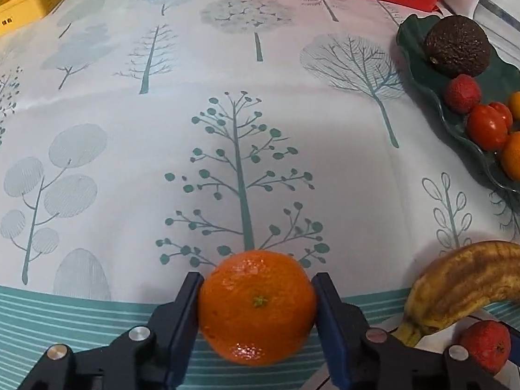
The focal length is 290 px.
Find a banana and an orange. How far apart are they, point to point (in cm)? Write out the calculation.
Banana: pixel (481, 274), depth ≈ 10.3 cm
Orange: pixel (259, 301), depth ≈ 9.3 cm
Gap in the image plane ≈ 10.9 cm
Depth gap = 10.3 - 9.3 = 1.0 cm
Distance = sqrt(gap in the image plane^2 + depth gap^2) = sqrt(10.9^2 + 1.0^2) = 10.9 cm
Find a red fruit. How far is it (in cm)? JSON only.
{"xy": [463, 91], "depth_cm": 16.2}
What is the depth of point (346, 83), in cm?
18.8
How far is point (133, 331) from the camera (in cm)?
7.7
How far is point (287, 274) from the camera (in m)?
0.100
